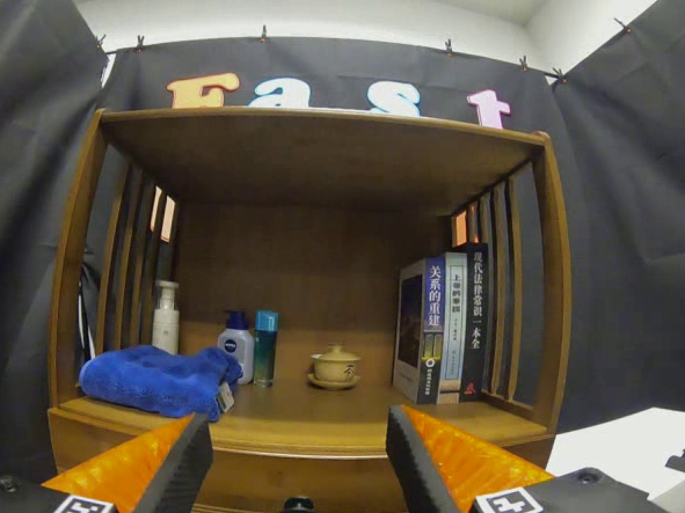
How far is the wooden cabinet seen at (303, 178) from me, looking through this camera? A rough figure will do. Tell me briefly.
The depth is 0.60m.
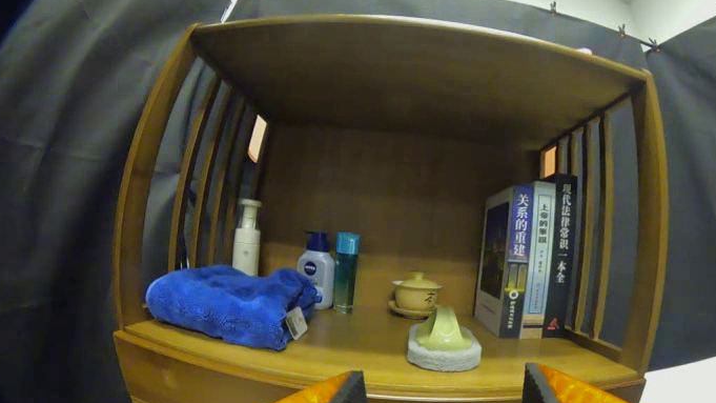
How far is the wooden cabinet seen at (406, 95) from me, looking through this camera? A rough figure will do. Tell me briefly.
The depth is 0.50m.
